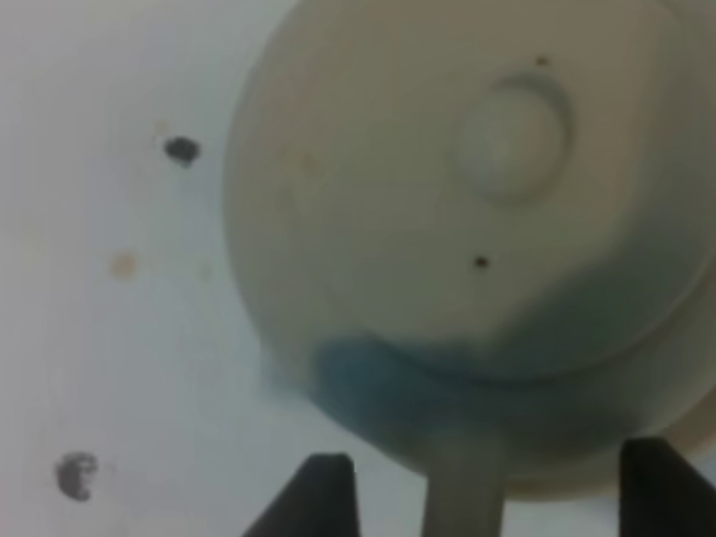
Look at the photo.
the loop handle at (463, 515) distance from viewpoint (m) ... 0.114
